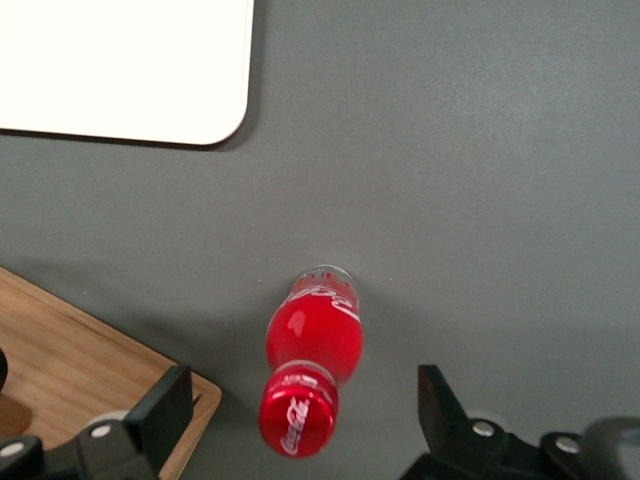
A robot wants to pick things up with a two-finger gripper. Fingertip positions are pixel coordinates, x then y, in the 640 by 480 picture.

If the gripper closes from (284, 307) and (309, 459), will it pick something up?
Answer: Yes

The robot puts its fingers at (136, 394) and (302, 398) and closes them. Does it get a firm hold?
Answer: No

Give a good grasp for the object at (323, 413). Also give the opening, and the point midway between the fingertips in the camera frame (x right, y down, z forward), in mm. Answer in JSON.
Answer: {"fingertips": [[244, 376], [359, 395]], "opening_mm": 53, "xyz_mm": [-10, 65, 173]}

